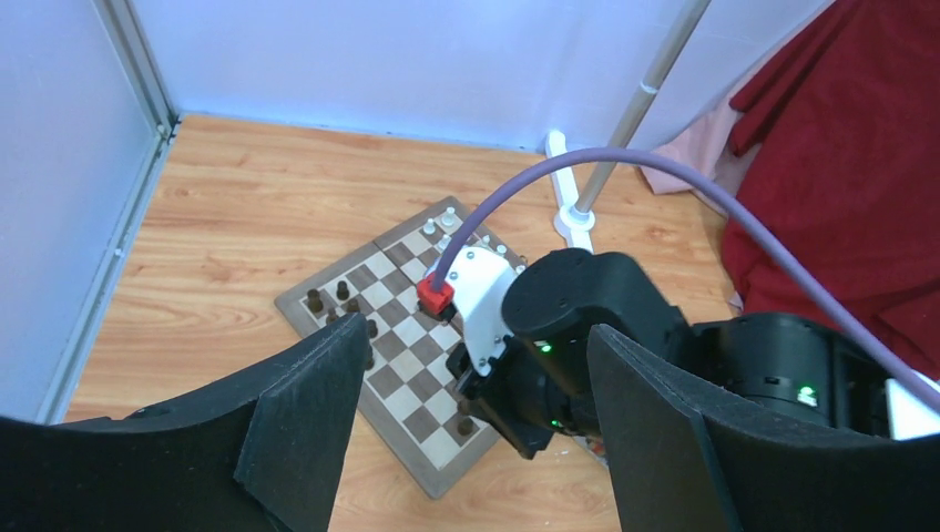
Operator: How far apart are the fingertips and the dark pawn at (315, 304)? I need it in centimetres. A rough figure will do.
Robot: 44 cm
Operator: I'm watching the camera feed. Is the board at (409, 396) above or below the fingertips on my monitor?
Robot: below
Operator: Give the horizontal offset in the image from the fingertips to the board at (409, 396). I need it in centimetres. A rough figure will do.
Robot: 8 cm to the left
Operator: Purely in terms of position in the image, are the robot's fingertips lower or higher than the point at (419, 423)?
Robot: higher
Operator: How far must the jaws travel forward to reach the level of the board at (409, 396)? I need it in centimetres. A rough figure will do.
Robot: 15 cm
